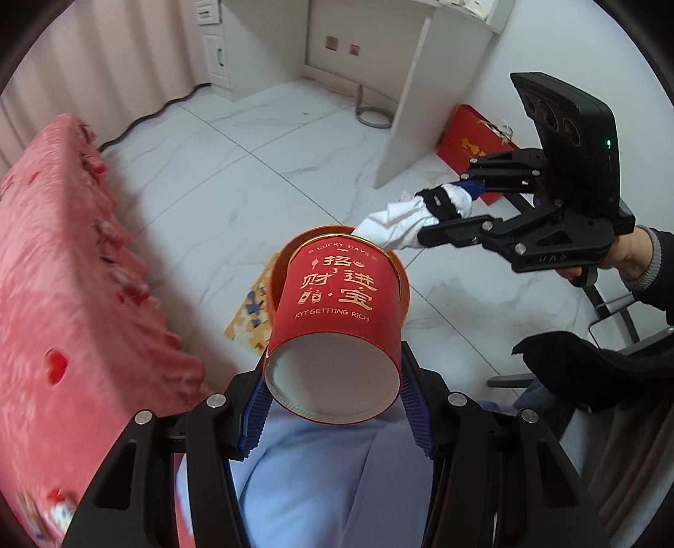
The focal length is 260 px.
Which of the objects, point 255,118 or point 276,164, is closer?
point 276,164

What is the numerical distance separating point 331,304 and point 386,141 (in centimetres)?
121.6

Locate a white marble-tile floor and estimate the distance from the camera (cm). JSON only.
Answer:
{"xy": [253, 169], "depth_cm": 91.6}

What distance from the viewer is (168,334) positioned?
1.696ft

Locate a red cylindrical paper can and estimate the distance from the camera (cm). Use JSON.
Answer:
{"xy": [337, 321], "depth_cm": 8.5}

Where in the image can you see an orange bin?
(405, 287)

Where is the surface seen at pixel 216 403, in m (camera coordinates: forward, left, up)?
(0.074, 0.039, -0.037)

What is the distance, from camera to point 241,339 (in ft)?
2.233

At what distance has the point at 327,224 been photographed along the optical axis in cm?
84.6

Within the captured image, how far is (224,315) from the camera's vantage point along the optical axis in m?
0.704

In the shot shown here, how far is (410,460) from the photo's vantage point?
17.2 cm

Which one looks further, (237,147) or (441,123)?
(237,147)

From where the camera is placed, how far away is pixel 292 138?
100.5 centimetres

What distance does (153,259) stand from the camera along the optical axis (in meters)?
0.738

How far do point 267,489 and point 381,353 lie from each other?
161 mm

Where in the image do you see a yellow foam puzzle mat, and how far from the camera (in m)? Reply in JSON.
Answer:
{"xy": [249, 312], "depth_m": 0.702}

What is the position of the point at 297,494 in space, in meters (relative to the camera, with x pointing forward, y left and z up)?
(0.147, 0.027, -0.151)

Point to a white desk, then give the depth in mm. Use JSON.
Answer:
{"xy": [405, 110], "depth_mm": 604}

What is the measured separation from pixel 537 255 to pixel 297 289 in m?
0.132

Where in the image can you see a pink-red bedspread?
(63, 295)

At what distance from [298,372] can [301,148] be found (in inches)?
43.32

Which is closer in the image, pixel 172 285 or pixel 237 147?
pixel 172 285

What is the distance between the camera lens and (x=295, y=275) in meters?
0.119
